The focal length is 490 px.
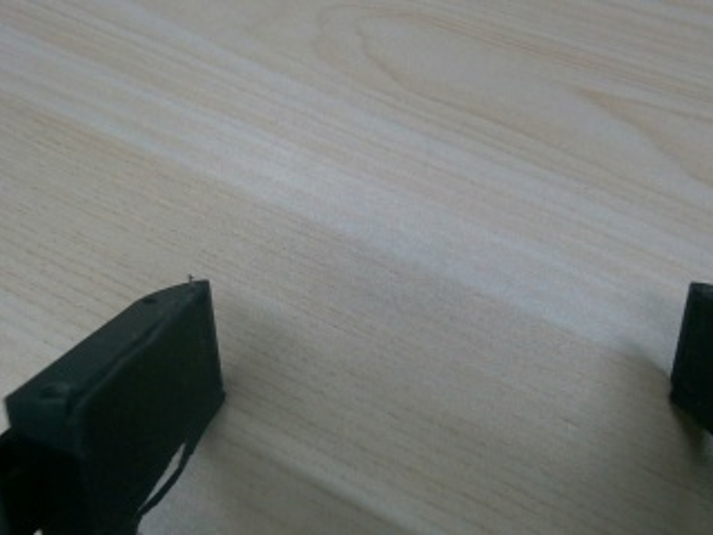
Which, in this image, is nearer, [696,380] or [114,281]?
[696,380]

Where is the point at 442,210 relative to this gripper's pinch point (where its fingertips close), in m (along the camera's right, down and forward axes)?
(0.001, -0.020, 0.004)

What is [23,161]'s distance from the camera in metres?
0.13

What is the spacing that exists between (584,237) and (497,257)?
0.02 m

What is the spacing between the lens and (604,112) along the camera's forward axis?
0.13 m

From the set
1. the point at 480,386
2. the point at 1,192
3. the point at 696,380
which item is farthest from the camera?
the point at 1,192

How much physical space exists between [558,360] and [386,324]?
0.04 m

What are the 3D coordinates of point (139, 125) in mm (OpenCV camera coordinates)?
(-57, -38, 135)

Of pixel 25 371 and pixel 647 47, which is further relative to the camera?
pixel 647 47

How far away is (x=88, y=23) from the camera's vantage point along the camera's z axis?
156 millimetres

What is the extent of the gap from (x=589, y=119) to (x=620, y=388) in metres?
0.07

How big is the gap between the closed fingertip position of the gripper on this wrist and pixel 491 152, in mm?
41

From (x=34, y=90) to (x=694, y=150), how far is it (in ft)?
0.59

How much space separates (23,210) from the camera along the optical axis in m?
0.12

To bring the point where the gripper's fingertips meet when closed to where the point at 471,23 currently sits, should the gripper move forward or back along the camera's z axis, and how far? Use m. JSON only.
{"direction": "forward", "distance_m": 0.035}

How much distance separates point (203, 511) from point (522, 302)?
0.243 feet

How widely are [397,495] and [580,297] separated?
56 mm

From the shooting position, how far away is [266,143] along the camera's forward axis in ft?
0.42

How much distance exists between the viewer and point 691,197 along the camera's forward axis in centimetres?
11.1

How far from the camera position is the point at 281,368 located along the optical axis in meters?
0.10

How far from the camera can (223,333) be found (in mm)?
105

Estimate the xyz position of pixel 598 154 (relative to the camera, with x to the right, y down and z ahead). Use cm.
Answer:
(6.2, -2.9, 11.9)

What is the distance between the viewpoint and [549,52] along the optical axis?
13.8cm

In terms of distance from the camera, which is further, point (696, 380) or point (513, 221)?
point (513, 221)

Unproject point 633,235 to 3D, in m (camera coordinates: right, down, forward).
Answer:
(0.065, -0.008, 0.108)

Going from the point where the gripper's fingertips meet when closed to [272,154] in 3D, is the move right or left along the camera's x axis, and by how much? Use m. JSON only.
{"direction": "left", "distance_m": 0.041}

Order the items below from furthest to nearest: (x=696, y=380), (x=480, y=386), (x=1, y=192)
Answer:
(x=1, y=192)
(x=480, y=386)
(x=696, y=380)
